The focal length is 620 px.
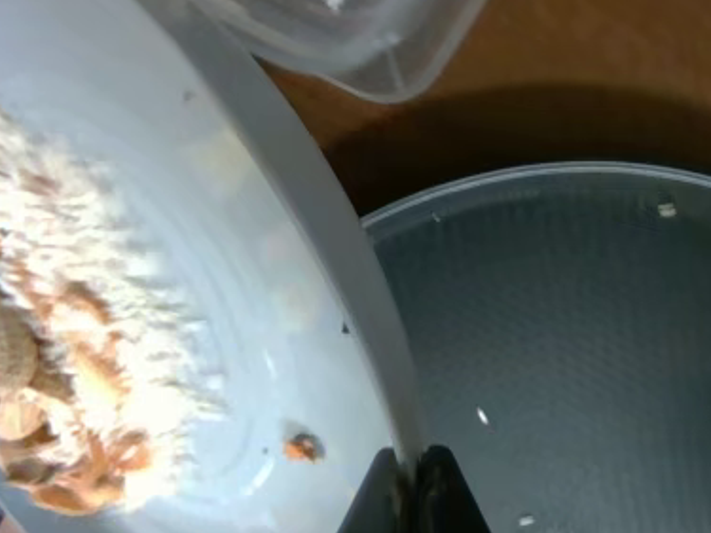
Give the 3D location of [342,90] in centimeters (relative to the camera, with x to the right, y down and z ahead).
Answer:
(-0.5, -6.7, 23.6)

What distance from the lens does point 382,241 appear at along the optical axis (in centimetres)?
24.7

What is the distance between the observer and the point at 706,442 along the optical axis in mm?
257

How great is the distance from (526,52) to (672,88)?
0.058 meters

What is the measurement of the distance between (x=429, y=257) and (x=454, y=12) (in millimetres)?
93

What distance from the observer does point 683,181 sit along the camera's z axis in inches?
8.72

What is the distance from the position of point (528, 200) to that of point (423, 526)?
0.607ft

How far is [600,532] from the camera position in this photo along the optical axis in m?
0.275

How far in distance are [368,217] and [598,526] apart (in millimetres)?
179

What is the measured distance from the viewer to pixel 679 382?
0.822 ft

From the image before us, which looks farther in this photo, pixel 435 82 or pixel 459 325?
pixel 459 325

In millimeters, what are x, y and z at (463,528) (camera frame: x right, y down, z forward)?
(12, 29, 67)

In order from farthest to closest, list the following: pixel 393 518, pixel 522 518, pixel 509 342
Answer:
pixel 522 518 → pixel 509 342 → pixel 393 518

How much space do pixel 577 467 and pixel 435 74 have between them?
0.592 ft

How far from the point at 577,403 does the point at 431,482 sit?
0.203 meters

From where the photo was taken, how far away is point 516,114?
231mm

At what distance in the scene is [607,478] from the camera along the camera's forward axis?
267 mm

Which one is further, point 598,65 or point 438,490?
point 598,65

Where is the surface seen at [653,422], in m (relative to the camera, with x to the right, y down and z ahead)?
(0.130, 0.068, 0.257)

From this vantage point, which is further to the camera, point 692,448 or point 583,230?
point 692,448

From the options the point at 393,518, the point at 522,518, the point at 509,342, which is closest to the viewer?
the point at 393,518

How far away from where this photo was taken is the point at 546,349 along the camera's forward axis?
25.3 cm

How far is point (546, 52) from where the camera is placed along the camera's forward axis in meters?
0.224
